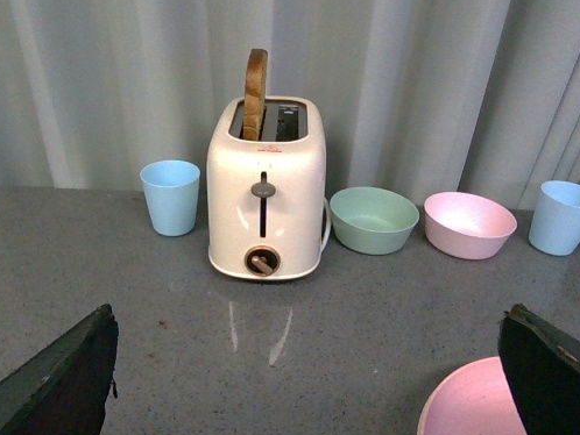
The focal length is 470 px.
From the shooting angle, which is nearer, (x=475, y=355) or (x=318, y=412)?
(x=318, y=412)

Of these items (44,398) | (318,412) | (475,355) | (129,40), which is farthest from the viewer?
(129,40)

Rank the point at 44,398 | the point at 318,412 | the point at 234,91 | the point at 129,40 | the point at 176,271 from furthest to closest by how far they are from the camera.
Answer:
1. the point at 234,91
2. the point at 129,40
3. the point at 176,271
4. the point at 318,412
5. the point at 44,398

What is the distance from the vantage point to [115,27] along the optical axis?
61.0cm

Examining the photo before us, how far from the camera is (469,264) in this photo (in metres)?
0.62

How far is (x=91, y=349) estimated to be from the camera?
8.3 cm

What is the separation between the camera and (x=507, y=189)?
2.383 feet

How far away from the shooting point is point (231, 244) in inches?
20.44

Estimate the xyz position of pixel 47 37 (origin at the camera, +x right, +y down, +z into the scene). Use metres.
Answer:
(-0.323, -0.239, 0.600)

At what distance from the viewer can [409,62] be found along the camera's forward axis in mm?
650

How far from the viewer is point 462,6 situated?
58.5 cm

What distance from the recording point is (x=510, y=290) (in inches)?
22.72

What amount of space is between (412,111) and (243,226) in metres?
0.34

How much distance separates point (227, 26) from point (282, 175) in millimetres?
276

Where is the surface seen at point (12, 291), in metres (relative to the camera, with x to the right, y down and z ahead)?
(-0.321, 0.085, 0.516)

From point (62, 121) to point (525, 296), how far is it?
66.8 centimetres

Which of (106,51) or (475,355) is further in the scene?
(106,51)

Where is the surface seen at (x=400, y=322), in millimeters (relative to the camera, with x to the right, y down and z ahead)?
(120, 116, 514)

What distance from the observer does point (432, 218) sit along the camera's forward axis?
636mm

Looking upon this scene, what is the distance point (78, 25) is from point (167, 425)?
527 millimetres

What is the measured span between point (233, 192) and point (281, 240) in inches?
2.97

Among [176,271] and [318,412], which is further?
[176,271]

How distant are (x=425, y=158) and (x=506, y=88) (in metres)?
0.14
